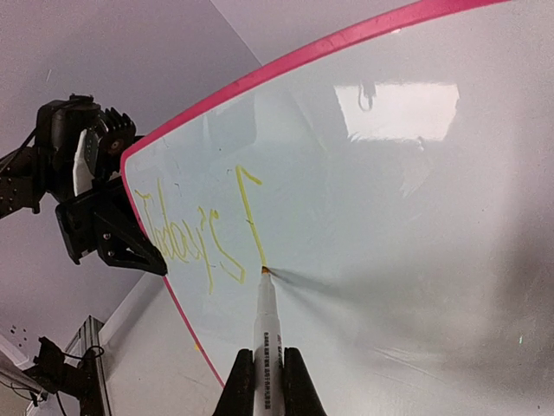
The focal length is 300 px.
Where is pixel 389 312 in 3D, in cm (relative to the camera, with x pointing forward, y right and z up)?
(10.9, 4.9, -4.2)

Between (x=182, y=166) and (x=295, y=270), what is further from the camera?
(x=182, y=166)

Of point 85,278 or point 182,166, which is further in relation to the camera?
point 85,278

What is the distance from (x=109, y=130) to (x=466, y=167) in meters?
0.217

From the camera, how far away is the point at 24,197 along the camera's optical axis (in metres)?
0.244

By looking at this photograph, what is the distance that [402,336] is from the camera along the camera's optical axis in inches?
4.29

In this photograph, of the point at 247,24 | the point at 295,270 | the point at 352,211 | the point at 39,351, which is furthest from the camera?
the point at 247,24

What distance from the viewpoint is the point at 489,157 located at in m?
0.065

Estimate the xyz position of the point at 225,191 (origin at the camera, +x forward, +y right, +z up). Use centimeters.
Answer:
(14.2, -2.1, 0.9)

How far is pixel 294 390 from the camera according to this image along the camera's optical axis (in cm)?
6.9

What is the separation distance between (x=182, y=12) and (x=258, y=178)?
638mm

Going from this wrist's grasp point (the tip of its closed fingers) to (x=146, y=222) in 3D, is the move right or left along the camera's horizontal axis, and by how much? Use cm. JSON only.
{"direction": "left", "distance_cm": 10.0}

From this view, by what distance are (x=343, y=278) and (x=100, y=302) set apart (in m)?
0.706

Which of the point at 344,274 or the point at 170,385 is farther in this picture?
the point at 170,385

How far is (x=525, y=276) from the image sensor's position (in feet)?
0.219

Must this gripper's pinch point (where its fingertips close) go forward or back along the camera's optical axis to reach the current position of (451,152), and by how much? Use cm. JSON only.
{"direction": "back", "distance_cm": 2.2}

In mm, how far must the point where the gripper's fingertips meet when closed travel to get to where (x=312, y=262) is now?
46

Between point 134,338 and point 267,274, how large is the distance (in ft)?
1.659

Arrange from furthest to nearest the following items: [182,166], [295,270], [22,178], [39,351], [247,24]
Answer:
[247,24] > [39,351] > [22,178] > [182,166] > [295,270]

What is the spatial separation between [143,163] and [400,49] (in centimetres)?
17.3

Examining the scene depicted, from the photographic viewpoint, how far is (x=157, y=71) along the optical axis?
0.572 m

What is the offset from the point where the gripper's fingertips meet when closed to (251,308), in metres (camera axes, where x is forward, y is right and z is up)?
(0.076, -0.013, -0.007)

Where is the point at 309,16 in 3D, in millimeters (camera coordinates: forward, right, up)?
(459, 72, 348)

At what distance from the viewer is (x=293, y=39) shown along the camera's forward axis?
544 mm

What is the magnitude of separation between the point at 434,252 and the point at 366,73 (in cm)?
6.0

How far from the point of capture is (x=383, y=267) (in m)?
0.103

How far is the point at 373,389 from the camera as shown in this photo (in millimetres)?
135
